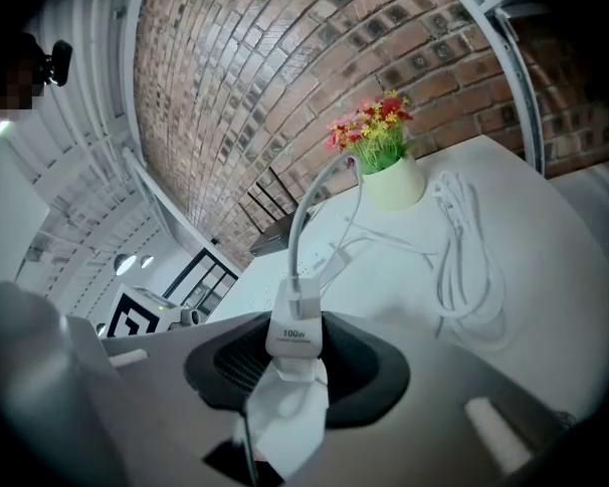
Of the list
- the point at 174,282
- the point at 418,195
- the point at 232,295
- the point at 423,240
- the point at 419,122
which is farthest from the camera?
the point at 174,282

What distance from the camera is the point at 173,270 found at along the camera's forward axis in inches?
144.02

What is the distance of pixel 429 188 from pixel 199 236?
174.6cm

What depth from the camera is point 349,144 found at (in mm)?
212

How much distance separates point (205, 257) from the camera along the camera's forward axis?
165.7cm

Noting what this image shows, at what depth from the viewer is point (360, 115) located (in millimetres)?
166

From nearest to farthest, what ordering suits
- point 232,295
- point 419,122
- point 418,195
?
1. point 418,195
2. point 419,122
3. point 232,295

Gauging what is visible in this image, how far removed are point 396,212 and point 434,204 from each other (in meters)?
0.07

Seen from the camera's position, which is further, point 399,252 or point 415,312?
point 399,252

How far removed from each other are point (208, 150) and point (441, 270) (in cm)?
94.7

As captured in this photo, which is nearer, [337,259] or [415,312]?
[415,312]

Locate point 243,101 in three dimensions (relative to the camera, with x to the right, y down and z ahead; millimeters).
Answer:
(-206, -482, 376)

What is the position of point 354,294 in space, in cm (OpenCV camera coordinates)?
(6.4, 6.6, 18.5)

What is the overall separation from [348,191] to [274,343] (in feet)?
1.58

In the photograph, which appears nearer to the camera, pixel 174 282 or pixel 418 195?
pixel 418 195

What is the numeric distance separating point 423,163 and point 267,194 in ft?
1.71

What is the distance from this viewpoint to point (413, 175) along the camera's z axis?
20.4 centimetres

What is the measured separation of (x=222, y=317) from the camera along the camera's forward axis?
1.271ft

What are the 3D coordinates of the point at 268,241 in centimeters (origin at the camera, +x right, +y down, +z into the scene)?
(-11.4, -0.6, 47.4)

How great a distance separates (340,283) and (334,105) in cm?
42.5

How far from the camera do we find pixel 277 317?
0.09 meters

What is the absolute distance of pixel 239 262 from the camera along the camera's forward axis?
180.7cm

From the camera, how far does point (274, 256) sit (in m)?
0.47
